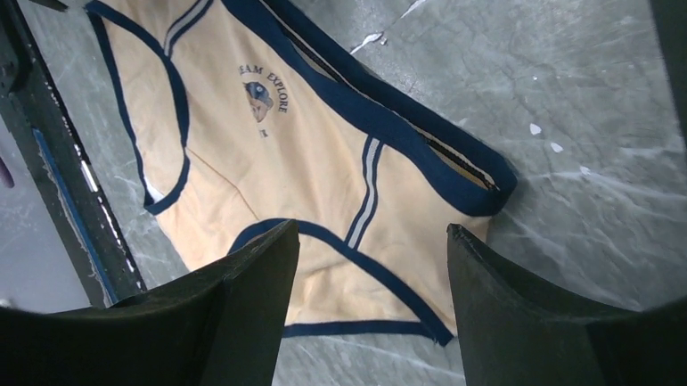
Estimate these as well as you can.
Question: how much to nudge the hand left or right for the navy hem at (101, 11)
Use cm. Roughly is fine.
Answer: left: 19

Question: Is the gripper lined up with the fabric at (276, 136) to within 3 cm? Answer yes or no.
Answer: no

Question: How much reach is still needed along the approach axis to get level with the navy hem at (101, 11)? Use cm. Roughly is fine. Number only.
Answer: 18

